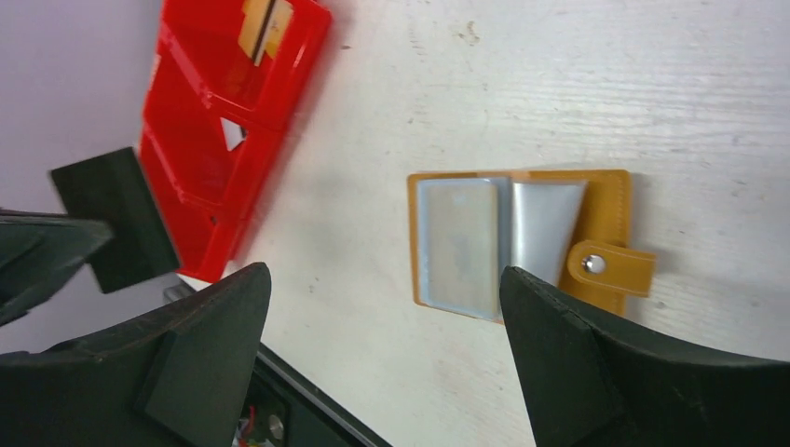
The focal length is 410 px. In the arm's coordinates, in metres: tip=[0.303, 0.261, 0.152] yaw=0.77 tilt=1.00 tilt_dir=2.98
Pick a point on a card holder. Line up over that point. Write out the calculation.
Card holder: pixel (607, 270)
Where the gripper would land: (531, 233)
Error right in the image ≈ 0.047 m
Error up in the image ≈ -0.012 m
Image right, in the arm's axes = (cos(yaw), sin(yaw)) = (cos(0.77), sin(0.77)) = (0.718, 0.696)
Image up, in the arm's axes = (-sin(yaw), cos(yaw)) = (-0.696, 0.718)
Move = error right × image right + error up × image up = 0.047 × (0.718, 0.696) + (-0.012) × (-0.696, 0.718) = (0.042, 0.024) m
Target = tip + move = (0.303, 0.261) + (0.042, 0.024) = (0.345, 0.285) m
Distance to move = √(0.042² + 0.024²) = 0.048 m
Lined up already (within 0.02 m)? 0.048 ≥ 0.02, so no
